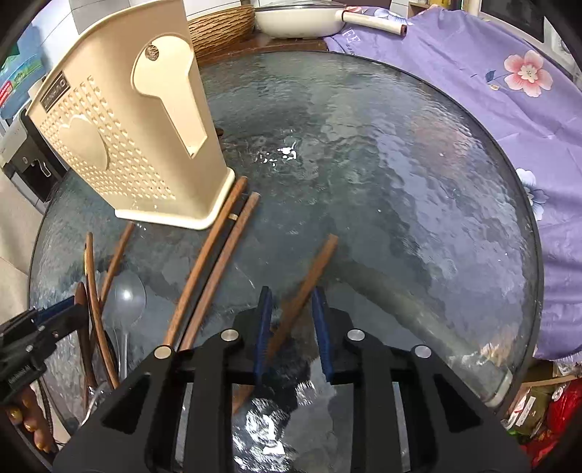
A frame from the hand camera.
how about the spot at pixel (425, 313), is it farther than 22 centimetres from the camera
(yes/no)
no
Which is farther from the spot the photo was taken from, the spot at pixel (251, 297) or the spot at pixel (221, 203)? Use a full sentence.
When the spot at pixel (251, 297) and the spot at pixel (221, 203) are compared by camera distance, the farther is the spot at pixel (221, 203).
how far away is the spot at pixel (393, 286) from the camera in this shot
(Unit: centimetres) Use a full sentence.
As far as I can tell, the spot at pixel (393, 286) is 13.1 centimetres from the camera.
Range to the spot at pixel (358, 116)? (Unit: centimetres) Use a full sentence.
From the viewpoint of this photo, the spot at pixel (358, 116) is 22.4 centimetres away.
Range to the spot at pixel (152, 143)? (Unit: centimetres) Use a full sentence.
The spot at pixel (152, 143) is at a depth of 9.4 centimetres.
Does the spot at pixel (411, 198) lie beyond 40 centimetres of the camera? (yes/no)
no
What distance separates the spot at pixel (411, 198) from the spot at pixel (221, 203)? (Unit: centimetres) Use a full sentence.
The straight-line distance between the spot at pixel (411, 198) and the spot at pixel (221, 203) is 15.3 centimetres.
